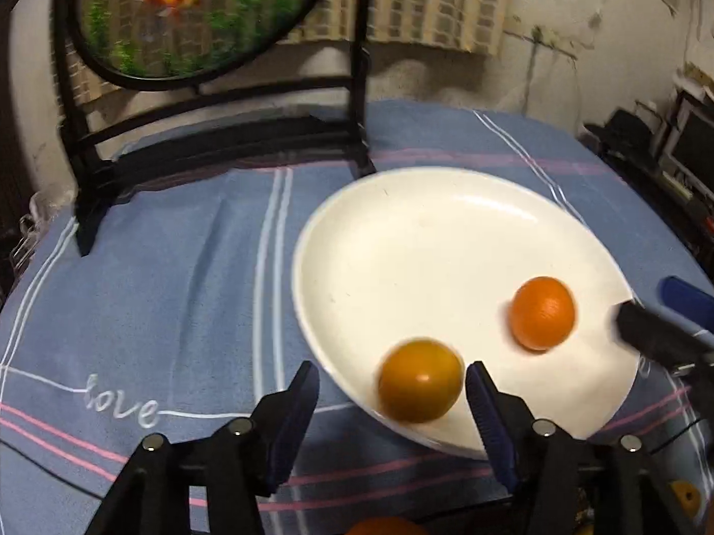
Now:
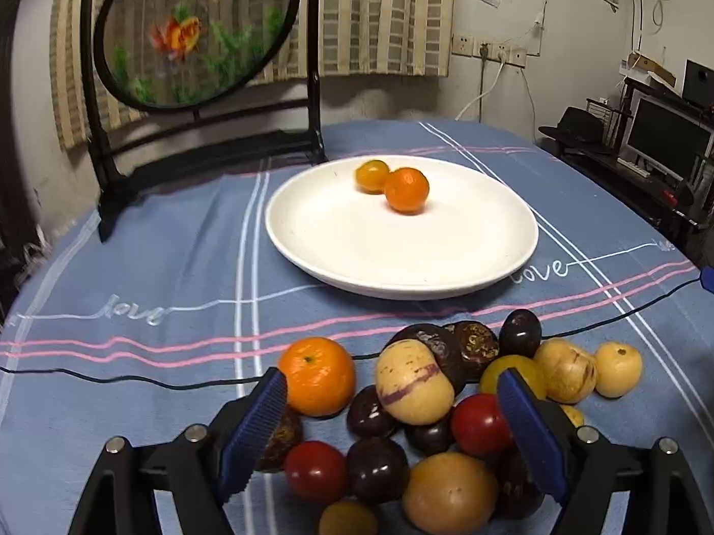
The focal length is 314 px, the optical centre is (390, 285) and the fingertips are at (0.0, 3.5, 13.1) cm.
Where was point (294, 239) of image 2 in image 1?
[334, 315]
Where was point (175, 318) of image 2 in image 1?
[174, 426]
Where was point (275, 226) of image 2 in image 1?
[307, 290]
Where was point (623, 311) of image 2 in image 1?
[688, 423]
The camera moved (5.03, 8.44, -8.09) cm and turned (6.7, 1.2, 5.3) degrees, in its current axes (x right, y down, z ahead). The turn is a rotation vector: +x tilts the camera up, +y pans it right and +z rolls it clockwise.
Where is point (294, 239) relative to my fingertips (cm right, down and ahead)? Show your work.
Same point in image 1: (334, 315)
Lens distortion: small
Without the rotation = (334, 315) rotated by (-6.7, -1.2, -5.3) degrees = (331, 358)
Disparity in y = 358 - 239 = 119 px
Pixels from centre = 358 - 285 = 73 px
Depth = (focal length * move down - pixels from centre * move ahead) / disparity = (314 * 8.44 - 73 * (-8.09)) / 119 = (2650.16 - (-590.57)) / 119 = 3240.73 / 119 = 27.2 cm
Right of the camera: about -8.7 cm
Down from the camera: about -4.1 cm
Offset = (right, down, depth) - fingertips = (-8.7, -4.1, 27.2) - (0.0, 3.5, 13.1) = (-8.7, -7.6, 14.1) cm
Between the fingers? no
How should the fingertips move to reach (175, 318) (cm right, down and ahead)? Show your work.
Same point in image 1: (174, 426)
Lens distortion: too large to triangulate
Depth: about 20.5 cm
Right of the camera: about -17.0 cm
Down from the camera: about 2.6 cm
Offset = (right, down, depth) - fingertips = (-17.0, 2.6, 20.5) - (0.0, 3.5, 13.1) = (-17.0, -0.9, 7.4) cm
Between the fingers? no
